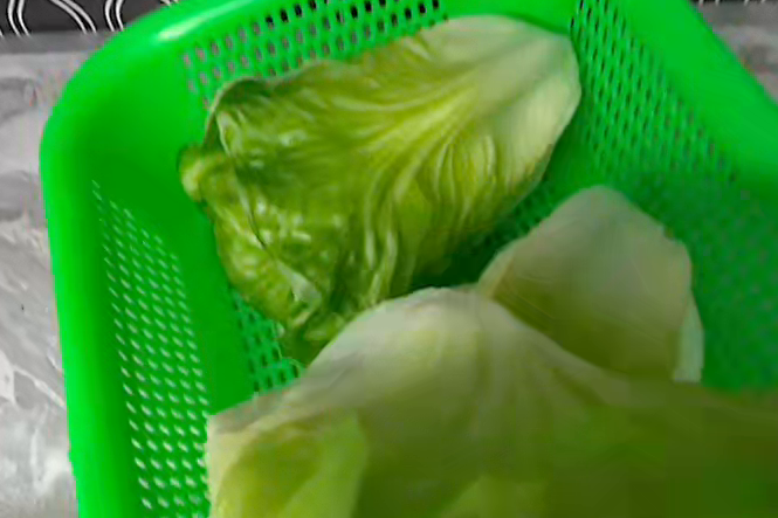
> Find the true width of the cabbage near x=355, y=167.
88 mm
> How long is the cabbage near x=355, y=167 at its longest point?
171 mm
